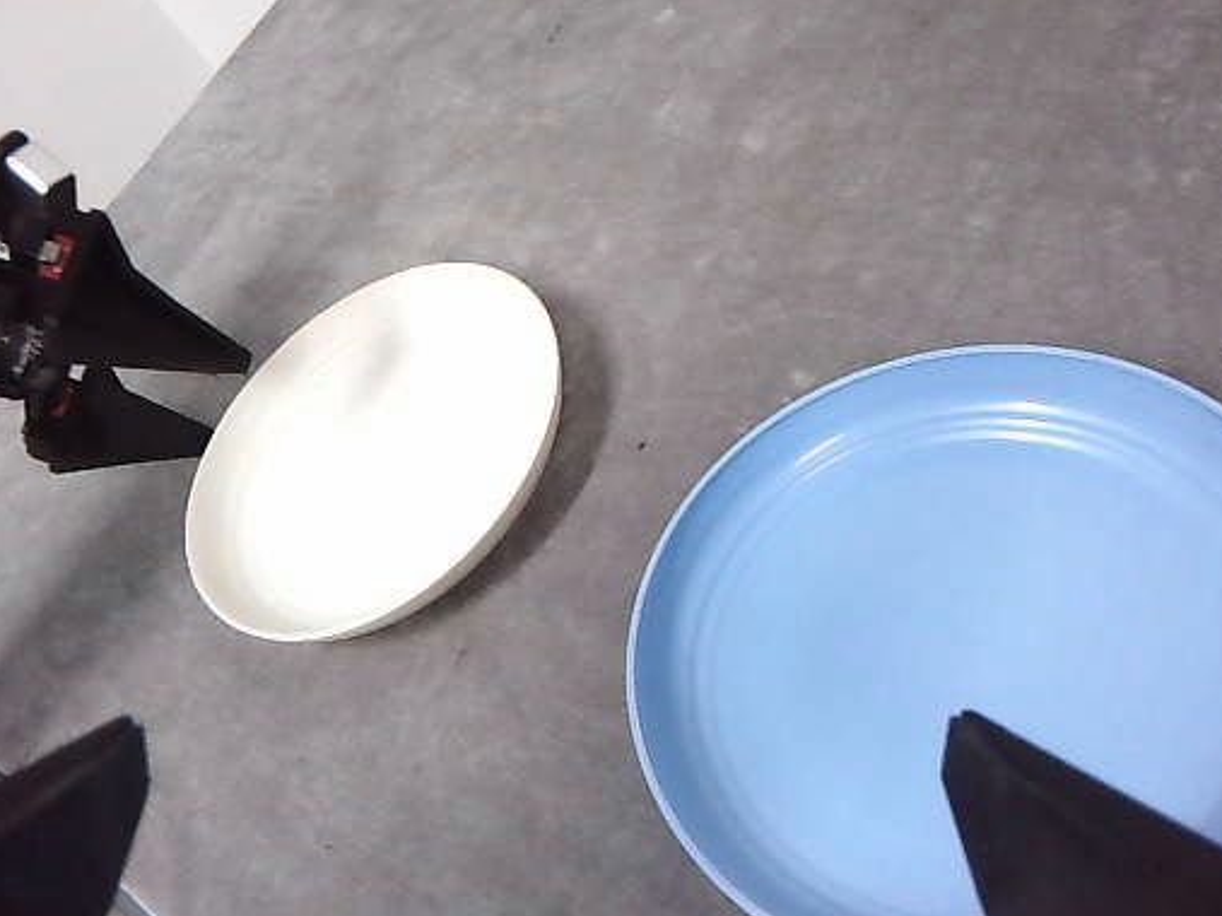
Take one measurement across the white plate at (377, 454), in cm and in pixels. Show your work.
Physical span ≈ 19.5 cm
Edge pixels: (221, 612), (536, 297)
Span in pixels = √((536 − 221)² + (612 − 297)²) = 445 px
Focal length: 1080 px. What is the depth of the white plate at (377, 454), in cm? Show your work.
Depth = focal length × physical span / span in pixels = 1080 × 19.5 / 445 = 47.3 cm
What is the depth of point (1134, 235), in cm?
38.3
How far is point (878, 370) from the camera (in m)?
0.371
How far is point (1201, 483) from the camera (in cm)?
31.8
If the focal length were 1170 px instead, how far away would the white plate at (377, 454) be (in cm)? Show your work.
Depth = focal length × physical span / span in pixels = 1170 × 19.5 / 445 = 51.3 cm
